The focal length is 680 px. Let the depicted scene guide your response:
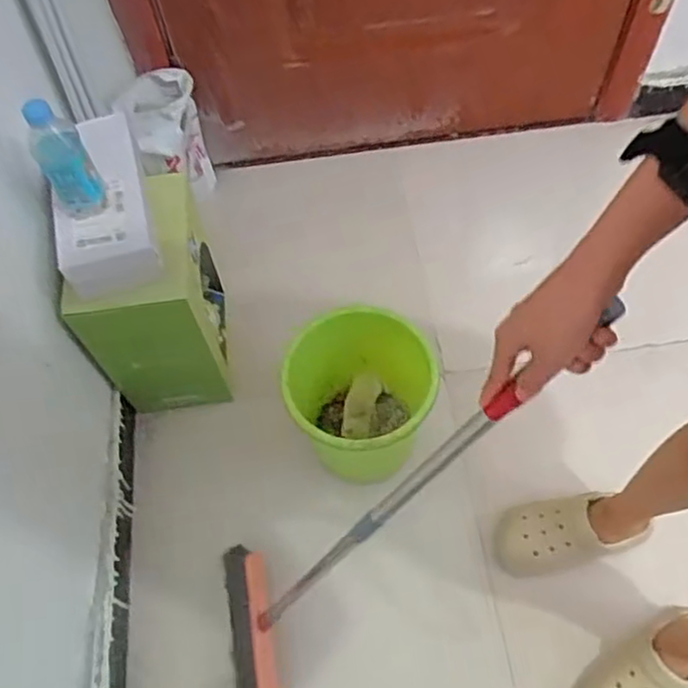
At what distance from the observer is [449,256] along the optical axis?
1.545 meters

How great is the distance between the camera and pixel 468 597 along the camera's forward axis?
43.13 inches

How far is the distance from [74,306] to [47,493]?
10.65 inches

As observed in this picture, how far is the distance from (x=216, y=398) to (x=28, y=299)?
465 millimetres

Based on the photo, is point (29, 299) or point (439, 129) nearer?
point (29, 299)

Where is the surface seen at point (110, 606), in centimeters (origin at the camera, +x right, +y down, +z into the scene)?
(-36.0, 40.4, 104.7)

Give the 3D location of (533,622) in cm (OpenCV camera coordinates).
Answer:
(30.1, 44.2, 107.7)

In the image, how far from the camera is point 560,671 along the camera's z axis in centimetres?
104.7

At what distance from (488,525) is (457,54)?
0.960m

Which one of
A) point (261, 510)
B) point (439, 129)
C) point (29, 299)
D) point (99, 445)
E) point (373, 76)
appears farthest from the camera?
point (439, 129)

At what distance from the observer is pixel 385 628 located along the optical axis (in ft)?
3.535

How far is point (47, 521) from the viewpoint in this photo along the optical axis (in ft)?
3.188

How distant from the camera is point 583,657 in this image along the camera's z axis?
3.451ft

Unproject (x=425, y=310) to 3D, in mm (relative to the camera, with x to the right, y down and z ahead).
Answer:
(176, -72, 1466)

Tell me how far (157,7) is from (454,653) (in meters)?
1.209

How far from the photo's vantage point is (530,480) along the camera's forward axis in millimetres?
1289

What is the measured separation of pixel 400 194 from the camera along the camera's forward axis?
1593 mm

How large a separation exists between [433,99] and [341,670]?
1.174 m

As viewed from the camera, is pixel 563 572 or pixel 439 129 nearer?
pixel 563 572

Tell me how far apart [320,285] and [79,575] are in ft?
2.521

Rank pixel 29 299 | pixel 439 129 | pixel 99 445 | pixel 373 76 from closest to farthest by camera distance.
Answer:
pixel 29 299 → pixel 99 445 → pixel 373 76 → pixel 439 129

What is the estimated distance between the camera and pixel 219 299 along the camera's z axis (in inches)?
53.05

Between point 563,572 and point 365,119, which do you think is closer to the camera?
point 563,572
